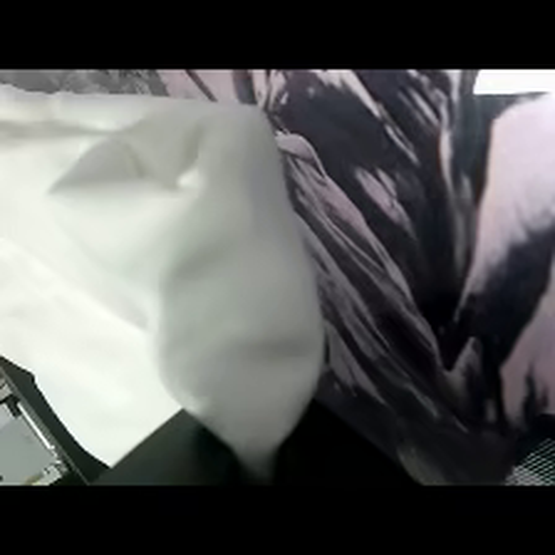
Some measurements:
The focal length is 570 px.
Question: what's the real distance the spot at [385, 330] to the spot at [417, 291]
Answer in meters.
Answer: 0.020 metres

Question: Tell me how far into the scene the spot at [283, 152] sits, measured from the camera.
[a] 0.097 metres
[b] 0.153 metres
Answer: b

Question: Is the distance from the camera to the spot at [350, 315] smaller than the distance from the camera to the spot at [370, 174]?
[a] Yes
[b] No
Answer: b

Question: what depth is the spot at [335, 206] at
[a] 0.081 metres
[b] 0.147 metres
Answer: b

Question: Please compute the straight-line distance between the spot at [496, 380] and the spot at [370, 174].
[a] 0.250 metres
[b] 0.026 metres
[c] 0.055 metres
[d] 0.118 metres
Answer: c

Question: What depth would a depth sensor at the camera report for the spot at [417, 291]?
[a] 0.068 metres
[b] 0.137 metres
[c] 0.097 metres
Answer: b

